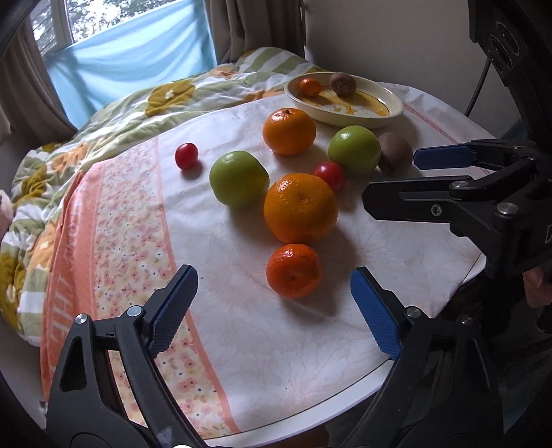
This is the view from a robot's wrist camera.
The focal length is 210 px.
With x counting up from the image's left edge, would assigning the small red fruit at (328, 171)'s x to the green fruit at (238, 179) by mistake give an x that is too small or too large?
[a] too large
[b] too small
a
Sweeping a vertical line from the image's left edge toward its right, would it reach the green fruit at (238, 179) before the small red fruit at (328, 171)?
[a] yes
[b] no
a
